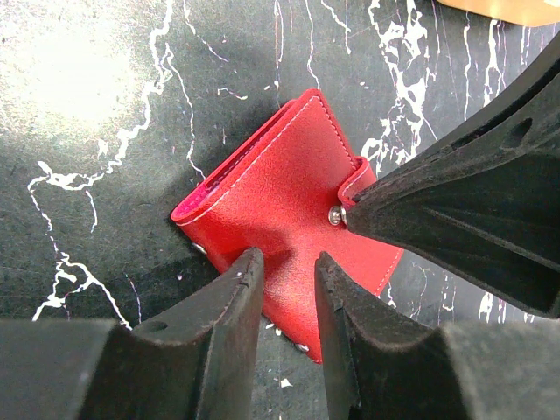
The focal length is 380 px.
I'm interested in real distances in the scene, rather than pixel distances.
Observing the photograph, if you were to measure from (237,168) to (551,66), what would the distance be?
9.9cm

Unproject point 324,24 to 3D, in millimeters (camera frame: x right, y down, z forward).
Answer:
(20, -85, 172)

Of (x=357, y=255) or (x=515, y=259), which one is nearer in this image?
(x=515, y=259)

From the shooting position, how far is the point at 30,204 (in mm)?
114

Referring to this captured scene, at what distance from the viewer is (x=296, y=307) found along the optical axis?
16.6 centimetres

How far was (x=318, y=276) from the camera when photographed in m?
0.121

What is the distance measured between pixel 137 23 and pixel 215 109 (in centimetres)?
3.8

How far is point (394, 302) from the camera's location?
0.232m

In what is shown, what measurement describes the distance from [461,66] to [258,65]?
161 millimetres

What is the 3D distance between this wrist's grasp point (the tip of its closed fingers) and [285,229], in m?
0.013

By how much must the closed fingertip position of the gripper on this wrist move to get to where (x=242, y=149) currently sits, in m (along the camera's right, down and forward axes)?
(-0.017, -0.043, 0.000)

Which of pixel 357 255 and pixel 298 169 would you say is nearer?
pixel 298 169

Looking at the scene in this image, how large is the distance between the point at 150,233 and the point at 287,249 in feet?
0.178

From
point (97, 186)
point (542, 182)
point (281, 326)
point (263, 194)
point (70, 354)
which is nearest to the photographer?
point (70, 354)

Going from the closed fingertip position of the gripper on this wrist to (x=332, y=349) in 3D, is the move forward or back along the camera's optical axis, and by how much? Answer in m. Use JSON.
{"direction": "back", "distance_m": 0.063}

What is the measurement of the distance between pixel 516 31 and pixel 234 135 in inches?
10.49

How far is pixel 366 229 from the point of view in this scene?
6.10 inches

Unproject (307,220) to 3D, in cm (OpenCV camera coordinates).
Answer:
(1.2, 0.4, 16.0)

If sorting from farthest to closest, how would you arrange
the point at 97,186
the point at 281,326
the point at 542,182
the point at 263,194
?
the point at 281,326 → the point at 263,194 → the point at 97,186 → the point at 542,182

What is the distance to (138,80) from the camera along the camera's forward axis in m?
0.128

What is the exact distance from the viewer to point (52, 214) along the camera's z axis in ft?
0.386

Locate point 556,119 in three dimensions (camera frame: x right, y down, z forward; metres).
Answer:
(0.061, -0.020, 0.081)

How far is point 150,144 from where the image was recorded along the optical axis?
13.3 cm

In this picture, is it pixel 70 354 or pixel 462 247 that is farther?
pixel 462 247

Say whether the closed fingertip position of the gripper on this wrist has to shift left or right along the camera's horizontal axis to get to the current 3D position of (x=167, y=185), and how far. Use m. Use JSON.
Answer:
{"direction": "left", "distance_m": 0.043}

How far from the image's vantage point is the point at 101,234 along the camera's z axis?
0.416 feet

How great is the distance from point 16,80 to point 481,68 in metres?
0.272
